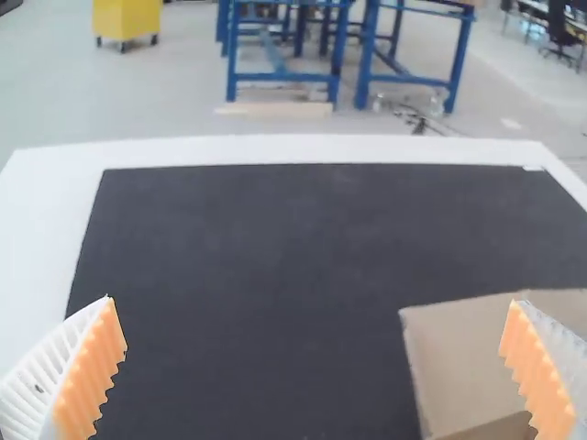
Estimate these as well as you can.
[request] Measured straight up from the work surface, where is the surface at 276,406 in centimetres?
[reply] Measured up from the work surface, the surface at 276,406 is at 0.0 centimeters.
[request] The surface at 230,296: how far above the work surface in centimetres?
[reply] Relative to the work surface, the height of the surface at 230,296 is 0.0 centimeters.
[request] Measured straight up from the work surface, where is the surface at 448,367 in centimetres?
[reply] Relative to the work surface, the height of the surface at 448,367 is 12.0 centimeters.
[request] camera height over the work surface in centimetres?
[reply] The lens's height over the work surface is 45.5 centimeters.
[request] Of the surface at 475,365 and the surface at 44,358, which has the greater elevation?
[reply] The one that's higher is the surface at 44,358.
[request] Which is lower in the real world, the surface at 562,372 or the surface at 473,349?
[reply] Of the surface at 562,372 and the surface at 473,349, the surface at 473,349 is lower.
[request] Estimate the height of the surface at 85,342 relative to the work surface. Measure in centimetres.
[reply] Measured up from the work surface, the surface at 85,342 is at 36.8 centimeters.
